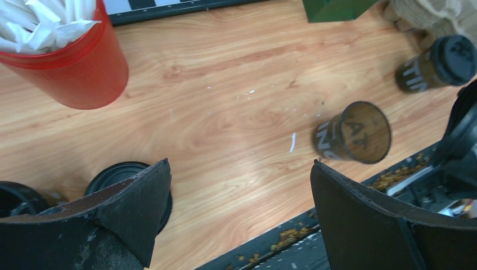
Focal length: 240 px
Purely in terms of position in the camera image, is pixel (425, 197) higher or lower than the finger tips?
lower
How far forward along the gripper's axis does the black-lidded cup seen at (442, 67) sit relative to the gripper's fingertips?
259 millimeters
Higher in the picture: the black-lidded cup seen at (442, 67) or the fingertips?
the black-lidded cup seen at (442, 67)
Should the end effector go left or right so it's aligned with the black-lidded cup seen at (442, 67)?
right
